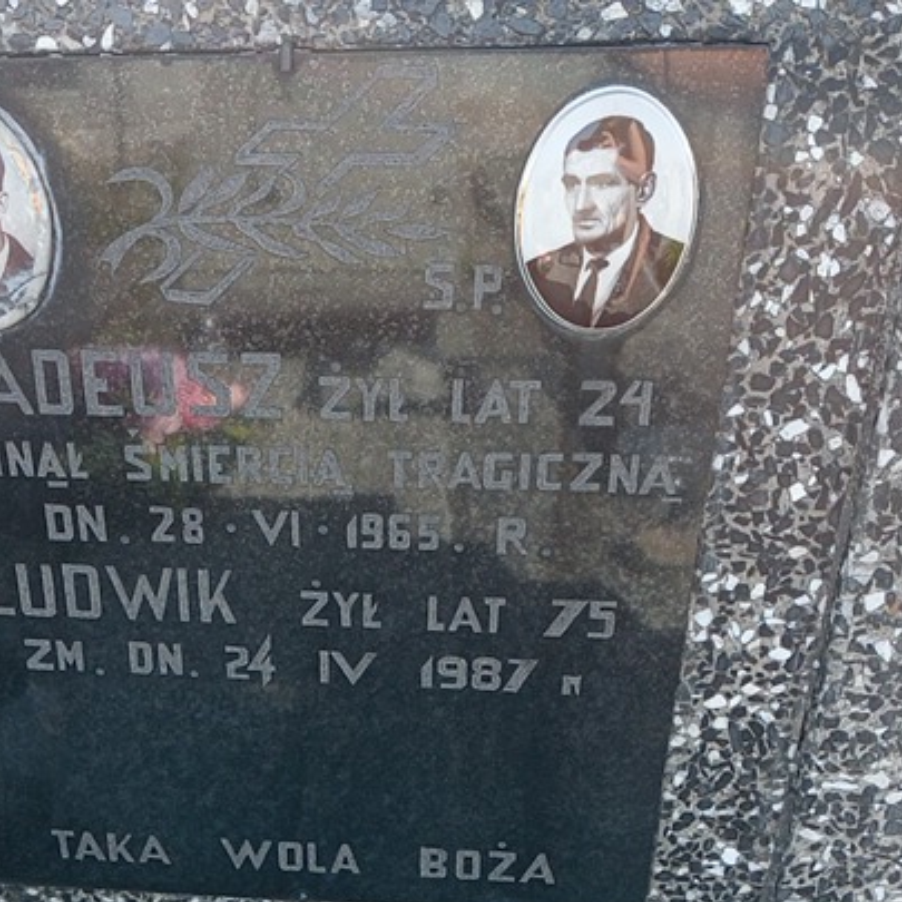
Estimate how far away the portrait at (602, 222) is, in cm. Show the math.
Endpoints: (606, 116), (604, 329)
Physical size ≈ 10.5 cm
Size in the image = sqrt((606 - 604)^2 + (329 - 116)^2) = 213 px
Focal length ≈ 1150 px
Distance = focal length * physical size / size in the image = 1150 * 10.5 / 213 = 56.7 cm
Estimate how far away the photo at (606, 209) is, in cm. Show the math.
Endpoints: (609, 85), (609, 331)
Physical size ≈ 12.1 cm
Size in the image = 331 - 85 = 246 px
Distance = focal length * physical size / size in the image = 1150 * 12.1 / 246 = 56.6 cm
